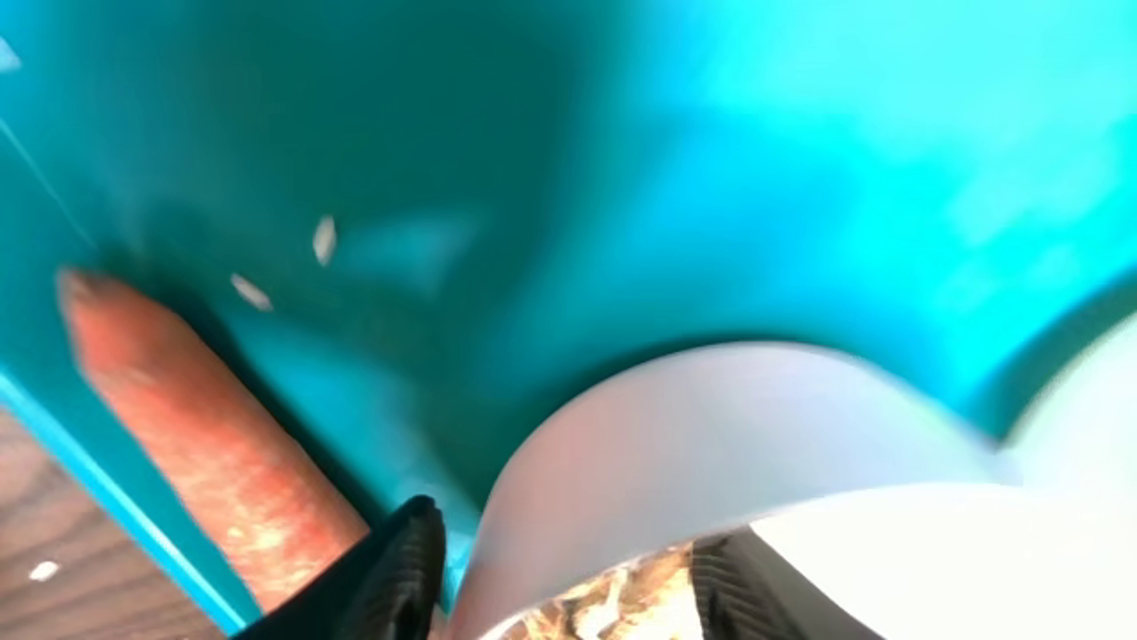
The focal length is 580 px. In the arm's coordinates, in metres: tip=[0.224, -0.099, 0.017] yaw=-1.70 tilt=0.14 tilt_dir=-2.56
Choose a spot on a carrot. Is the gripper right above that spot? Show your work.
Carrot: at (262, 500)
Spot straight below the gripper: (556, 431)
Error right in the image ≈ -0.052 m
Error up in the image ≈ -0.002 m
Image right, in the arm's axes = (cos(yaw), sin(yaw)) = (cos(-1.70), sin(-1.70)) = (-0.129, -0.992)
Image up, in the arm's axes = (-sin(yaw), cos(yaw)) = (0.992, -0.129)
Move = error right · image right + error up · image up = -0.052 · (-0.129, -0.992) + (-0.002) · (0.992, -0.129) = (0.005, 0.052) m
Goal = tip + move = (0.224, -0.099) + (0.005, 0.052) = (0.229, -0.047) m
Distance to move = √(0.005² + 0.052²) = 0.052 m
Lined up (within 0.02 m)? 0.052 ≥ 0.02, so no
